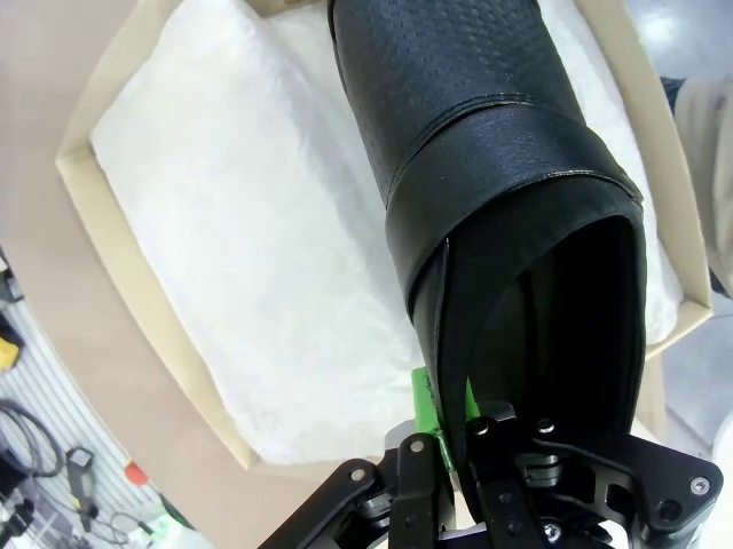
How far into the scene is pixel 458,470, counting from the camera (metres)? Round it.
0.10 metres.

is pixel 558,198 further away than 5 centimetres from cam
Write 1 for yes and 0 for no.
1

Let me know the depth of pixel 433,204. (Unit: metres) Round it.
0.10 metres.

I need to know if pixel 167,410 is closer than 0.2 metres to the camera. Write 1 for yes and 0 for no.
0

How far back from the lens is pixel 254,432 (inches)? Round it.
14 inches.

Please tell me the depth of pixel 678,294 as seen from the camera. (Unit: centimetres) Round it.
25 centimetres.

